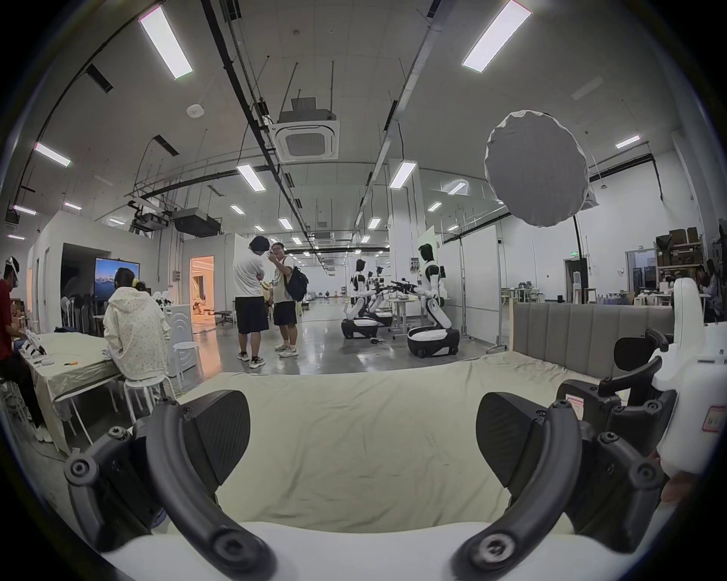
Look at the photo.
Camera distance of point [425, 283]?
About 9.7 feet.
So is point [301, 133] further from the camera than 5.8 feet, would you say?
Yes.
Camera distance of point [379, 471]?
About 1.4 feet.
